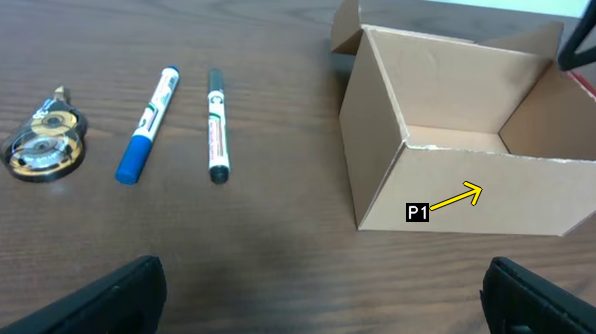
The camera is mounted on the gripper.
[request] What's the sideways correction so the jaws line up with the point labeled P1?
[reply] right by 11.2 cm
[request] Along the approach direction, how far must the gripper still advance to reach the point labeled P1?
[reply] 13.7 cm
